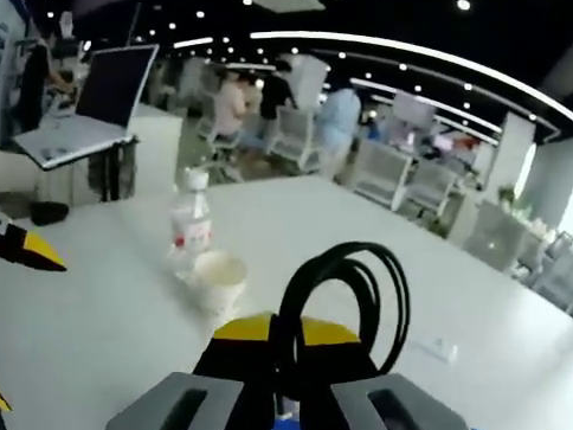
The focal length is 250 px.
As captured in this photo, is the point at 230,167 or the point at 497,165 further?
the point at 497,165

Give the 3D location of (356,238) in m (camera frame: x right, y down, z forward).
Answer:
(0.189, 0.064, 0.657)

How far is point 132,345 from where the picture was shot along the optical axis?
9.32 inches

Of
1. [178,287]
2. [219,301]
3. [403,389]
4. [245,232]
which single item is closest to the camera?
[403,389]

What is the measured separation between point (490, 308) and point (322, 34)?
15.262ft

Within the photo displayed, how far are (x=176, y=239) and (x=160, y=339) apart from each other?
14.4cm

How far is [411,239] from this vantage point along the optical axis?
0.74 m

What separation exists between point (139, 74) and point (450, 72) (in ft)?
16.93

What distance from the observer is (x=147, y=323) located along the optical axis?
274mm

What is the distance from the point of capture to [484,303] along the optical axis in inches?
18.84

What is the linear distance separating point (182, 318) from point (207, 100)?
2.56m

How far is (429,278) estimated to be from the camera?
54.6 cm

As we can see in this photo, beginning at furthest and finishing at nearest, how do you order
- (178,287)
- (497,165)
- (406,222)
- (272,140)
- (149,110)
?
(497,165) → (272,140) → (149,110) → (406,222) → (178,287)

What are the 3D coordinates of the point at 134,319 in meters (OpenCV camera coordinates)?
(-0.203, 0.142, 0.272)

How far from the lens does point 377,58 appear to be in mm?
4214

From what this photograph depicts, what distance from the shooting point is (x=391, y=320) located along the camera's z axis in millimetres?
394

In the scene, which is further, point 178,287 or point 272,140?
point 272,140

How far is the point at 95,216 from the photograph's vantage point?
1.422 feet

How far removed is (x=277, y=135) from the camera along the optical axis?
2.57 meters

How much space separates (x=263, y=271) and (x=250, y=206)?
0.27m

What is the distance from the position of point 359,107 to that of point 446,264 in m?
2.29

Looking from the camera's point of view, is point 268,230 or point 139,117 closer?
point 268,230

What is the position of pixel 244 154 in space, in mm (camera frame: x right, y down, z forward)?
(-491, -704, 2855)
